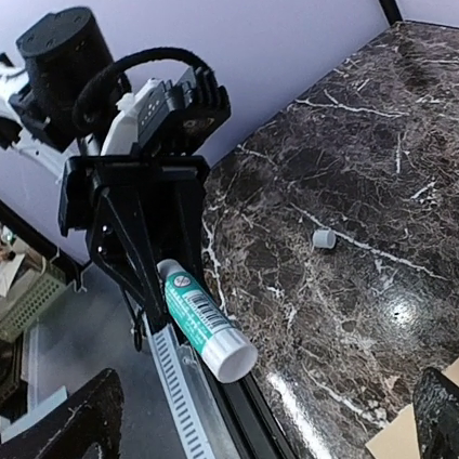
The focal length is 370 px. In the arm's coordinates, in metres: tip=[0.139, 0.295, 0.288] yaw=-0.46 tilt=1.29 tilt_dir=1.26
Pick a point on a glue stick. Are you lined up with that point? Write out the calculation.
Glue stick: at (227, 352)
Where the gripper would land if it went straight down: (414, 457)
Error right in the image ≈ -0.041 m
Error up in the image ≈ 0.036 m
Image right, in the arm's axes = (cos(yaw), sin(yaw)) = (cos(-0.46), sin(-0.46)) = (0.896, -0.444)
Image up, in the arm's axes = (-sin(yaw), cos(yaw)) = (0.444, 0.896)
Move = error right × image right + error up × image up = -0.041 × (0.896, -0.444) + 0.036 × (0.444, 0.896) = (-0.021, 0.050) m
New position = tip + move = (0.139, 0.295) + (-0.021, 0.050) = (0.118, 0.345) m
Length of the move = √((-0.021)² + 0.050²) = 0.054 m
Lined up (within 0.02 m)? 0.054 ≥ 0.02, so no
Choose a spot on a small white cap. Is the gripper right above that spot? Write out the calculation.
Small white cap: at (324, 236)
Where the gripper would land if it went straight down: (414, 457)
Error right in the image ≈ -0.056 m
Error up in the image ≈ 0.282 m
Image right, in the arm's axes = (cos(yaw), sin(yaw)) = (cos(-0.46), sin(-0.46)) = (0.896, -0.444)
Image up, in the arm's axes = (-sin(yaw), cos(yaw)) = (0.444, 0.896)
Move = error right × image right + error up × image up = -0.056 × (0.896, -0.444) + 0.282 × (0.444, 0.896) = (0.075, 0.278) m
New position = tip + move = (0.139, 0.295) + (0.075, 0.278) = (0.214, 0.573) m
Length of the move = √(0.075² + 0.278²) = 0.288 m
Lined up (within 0.02 m)? 0.288 ≥ 0.02, so no
